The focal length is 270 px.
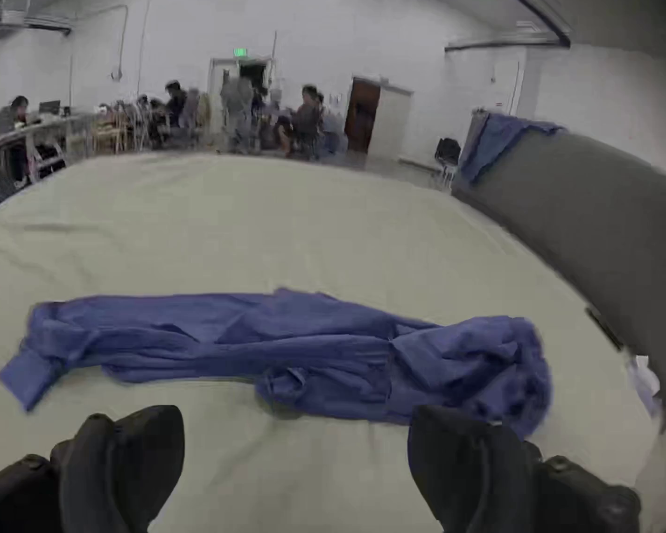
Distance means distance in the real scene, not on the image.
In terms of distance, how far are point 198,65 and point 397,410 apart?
7541 millimetres

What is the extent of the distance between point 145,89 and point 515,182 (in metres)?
7.799

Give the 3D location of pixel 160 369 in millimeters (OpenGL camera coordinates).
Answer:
(-156, -94, -195)

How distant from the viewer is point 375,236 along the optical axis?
576 millimetres

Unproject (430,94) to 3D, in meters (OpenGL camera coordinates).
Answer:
(2.806, 4.673, -6.105)

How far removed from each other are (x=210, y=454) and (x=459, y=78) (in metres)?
8.771

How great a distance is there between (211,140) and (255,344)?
5.380m

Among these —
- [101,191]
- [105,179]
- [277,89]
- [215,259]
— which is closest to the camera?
[215,259]

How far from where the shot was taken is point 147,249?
13.83 inches

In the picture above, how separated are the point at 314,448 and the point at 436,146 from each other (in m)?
8.284

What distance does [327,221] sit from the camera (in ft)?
1.943

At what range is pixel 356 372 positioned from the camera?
0.229m

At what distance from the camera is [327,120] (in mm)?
5895

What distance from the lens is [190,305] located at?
263mm

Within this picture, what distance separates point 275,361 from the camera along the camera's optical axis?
0.708 feet

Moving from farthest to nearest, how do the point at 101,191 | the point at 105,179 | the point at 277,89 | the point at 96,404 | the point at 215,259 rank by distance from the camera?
1. the point at 277,89
2. the point at 105,179
3. the point at 101,191
4. the point at 215,259
5. the point at 96,404

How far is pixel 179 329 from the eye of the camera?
228 millimetres

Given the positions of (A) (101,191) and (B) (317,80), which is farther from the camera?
(B) (317,80)

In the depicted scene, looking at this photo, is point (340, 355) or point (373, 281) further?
point (373, 281)

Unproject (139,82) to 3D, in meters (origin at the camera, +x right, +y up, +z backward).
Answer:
(-4.665, 4.911, -4.499)

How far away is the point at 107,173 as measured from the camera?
673 mm

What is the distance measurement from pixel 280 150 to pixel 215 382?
14.356 feet

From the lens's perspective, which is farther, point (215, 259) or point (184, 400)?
point (215, 259)
